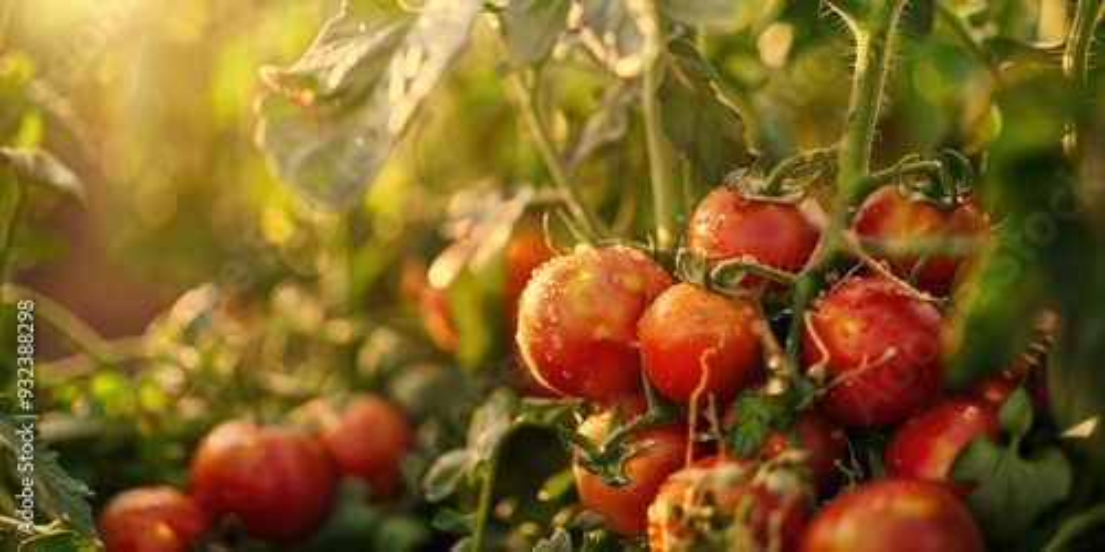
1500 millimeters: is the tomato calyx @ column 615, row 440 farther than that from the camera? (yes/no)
No

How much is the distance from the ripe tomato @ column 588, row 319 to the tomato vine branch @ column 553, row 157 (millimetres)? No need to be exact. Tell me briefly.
~195 millimeters

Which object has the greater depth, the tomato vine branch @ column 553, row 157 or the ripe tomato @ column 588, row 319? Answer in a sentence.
I think the tomato vine branch.

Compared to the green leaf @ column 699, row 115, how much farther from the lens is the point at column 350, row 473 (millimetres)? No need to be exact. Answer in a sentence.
That's about 238 millimeters.

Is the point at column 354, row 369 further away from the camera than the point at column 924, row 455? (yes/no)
Yes

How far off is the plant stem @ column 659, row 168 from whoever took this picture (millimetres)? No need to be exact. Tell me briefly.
Close to 988 millimeters.

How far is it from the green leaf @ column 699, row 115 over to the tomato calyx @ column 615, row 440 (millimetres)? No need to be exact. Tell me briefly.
approx 166 millimeters

